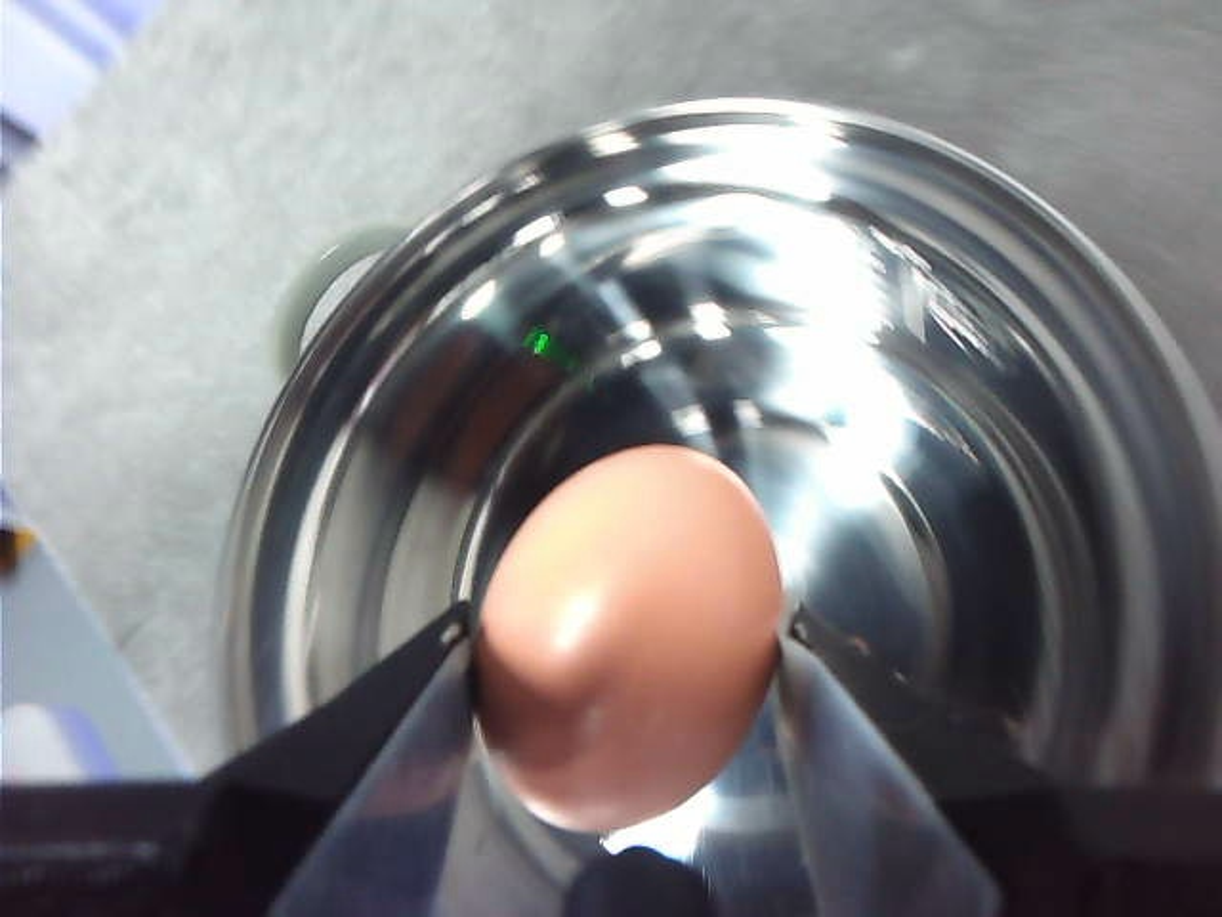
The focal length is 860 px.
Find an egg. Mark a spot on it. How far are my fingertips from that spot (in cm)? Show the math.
Where the fingertips would meet: pixel (625, 622), depth: about 13.4 cm
Egg: pixel (631, 612), depth: about 10.7 cm
Forward = object depth - fingertip depth = 10.7 - 13.4 = -2.7 cm
Right of the fingertips: about 0.1 cm
Down from the fingertips: about -0.6 cm
Distance = sqrt(forward^2 + right^2 + down^2) = sqrt((-2.7)^2 + 0.1^2 + (-0.6)^2) = 2.8 cm
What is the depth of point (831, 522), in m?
0.283
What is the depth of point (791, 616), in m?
0.125
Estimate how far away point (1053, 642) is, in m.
0.219
